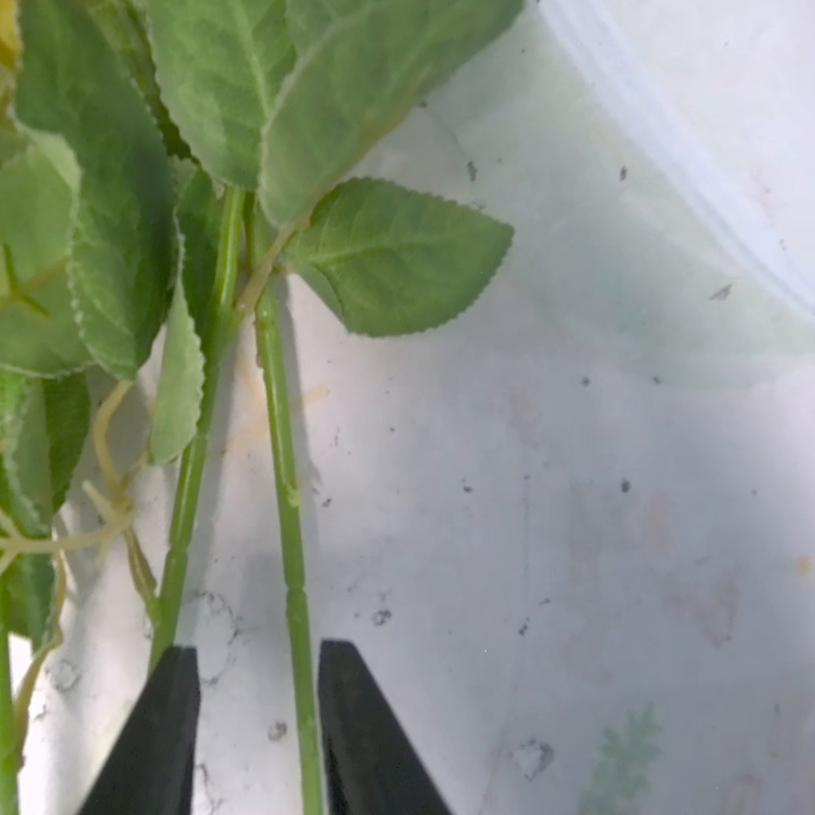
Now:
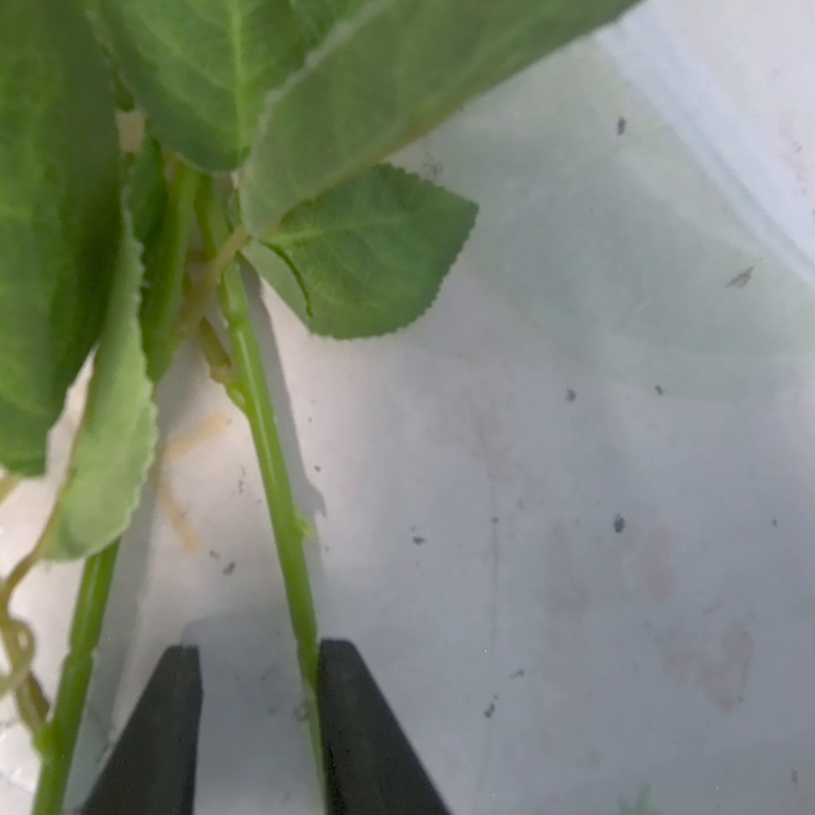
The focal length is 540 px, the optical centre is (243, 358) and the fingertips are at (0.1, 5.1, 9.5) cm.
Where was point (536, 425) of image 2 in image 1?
[558, 404]
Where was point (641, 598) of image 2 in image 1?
[644, 548]
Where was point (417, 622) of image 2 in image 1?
[467, 554]
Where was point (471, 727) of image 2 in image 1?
[508, 642]
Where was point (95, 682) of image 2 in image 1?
[189, 576]
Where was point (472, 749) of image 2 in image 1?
[509, 661]
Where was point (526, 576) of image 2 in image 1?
[551, 523]
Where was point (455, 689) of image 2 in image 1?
[495, 610]
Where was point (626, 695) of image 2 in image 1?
[633, 626]
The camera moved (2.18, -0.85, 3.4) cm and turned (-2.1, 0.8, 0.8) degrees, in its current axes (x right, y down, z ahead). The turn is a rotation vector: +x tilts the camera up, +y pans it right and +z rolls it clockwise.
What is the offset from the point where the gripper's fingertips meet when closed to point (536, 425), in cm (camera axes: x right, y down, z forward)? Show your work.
In image 1: (558, 404)
Lens distortion: small
Corrected for the turn = (558, 404) rotated by (2.1, -0.8, -0.8) degrees = (548, 380)
Shift in y = 380 − 425 = -45 px
Pixels from centre = 380 − 358 = 22 px
Depth = (focal length × move down − pixels from centre × move ahead) / shift = (540 × (-0.85) − 22 × 3.4) / (-45) = (-459 − 74.8) / (-45) = -533.8 / (-45) = 11.9 cm
Right of the camera = (x − centre x) × depth / focal length = (536 − 243) × 11.9 / 540 = 6.5 cm
Down from the camera = (y − centre y) × depth / focal length = (425 − 358) × 11.9 / 540 = 1.5 cm
From the fingertips = (right, down, depth) − fingertips = (6.5, 1.5, 11.9) − (0.1, 5.1, 9.5) = (6.4, -3.6, 2.4) cm
Is that point where the fingertips would close? no
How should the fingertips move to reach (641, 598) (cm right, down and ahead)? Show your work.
In image 1: (644, 548)
Lens distortion: small
Corrected for the turn = (644, 548) rotated by (2.1, -0.8, -0.8) degrees = (630, 519)
Shift in y = 519 − 598 = -79 px
Pixels from centre = 519 − 358 = 161 px
Depth = (focal length × move down − pixels from centre × move ahead) / shift = (540 × (-0.85) − 161 × 3.4) / (-79) = (-459 − 547.4) / (-79) = -1006.4 / (-79) = 12.7 cm
Right of the camera ≈ 9.3 cm
Down from the camera ≈ 5.3 cm
From the fingertips = (right, down, depth) − fingertips = (9.3, 5.3, 12.7) − (0.1, 5.1, 9.5) = (9.2, 0.2, 3.2) cm
Is that point where the fingertips would close? no
